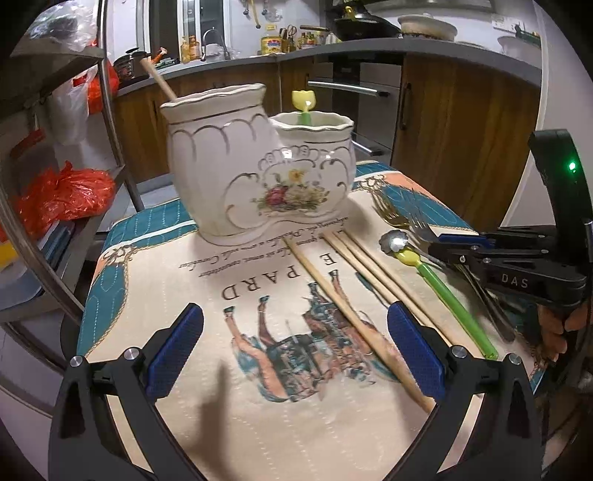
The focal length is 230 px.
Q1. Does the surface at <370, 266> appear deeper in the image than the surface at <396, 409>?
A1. Yes

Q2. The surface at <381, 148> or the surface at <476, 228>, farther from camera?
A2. The surface at <381, 148>

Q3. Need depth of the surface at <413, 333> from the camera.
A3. 3.2 inches

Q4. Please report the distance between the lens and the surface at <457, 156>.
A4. 16.6 inches

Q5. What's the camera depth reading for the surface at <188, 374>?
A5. 4.6 inches

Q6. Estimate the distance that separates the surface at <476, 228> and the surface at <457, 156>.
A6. 7.2 inches

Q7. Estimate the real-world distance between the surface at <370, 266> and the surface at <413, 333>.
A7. 4.0 inches

